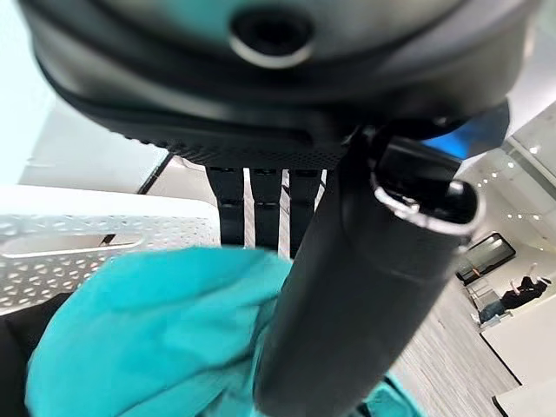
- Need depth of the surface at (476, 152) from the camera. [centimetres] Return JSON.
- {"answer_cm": 7}
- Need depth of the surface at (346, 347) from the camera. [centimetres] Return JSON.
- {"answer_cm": 8}
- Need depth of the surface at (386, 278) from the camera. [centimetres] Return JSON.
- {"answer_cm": 7}
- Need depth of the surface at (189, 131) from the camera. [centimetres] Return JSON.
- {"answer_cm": 7}
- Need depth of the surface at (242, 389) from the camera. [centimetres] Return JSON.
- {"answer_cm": 10}
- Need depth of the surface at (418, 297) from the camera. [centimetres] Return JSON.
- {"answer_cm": 7}
